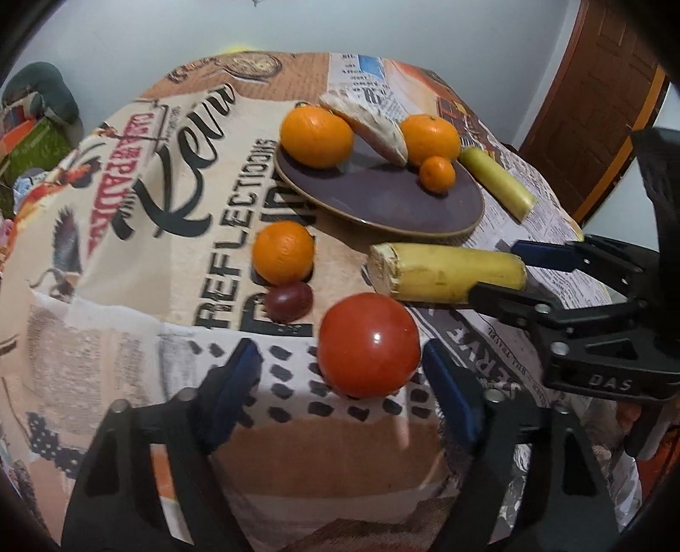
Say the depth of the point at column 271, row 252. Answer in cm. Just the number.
13.6
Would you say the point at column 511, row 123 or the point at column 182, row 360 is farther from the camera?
point at column 511, row 123
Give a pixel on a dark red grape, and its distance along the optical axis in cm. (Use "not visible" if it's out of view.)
column 289, row 301, 13.7 cm
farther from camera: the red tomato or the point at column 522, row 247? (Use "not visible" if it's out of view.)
point at column 522, row 247
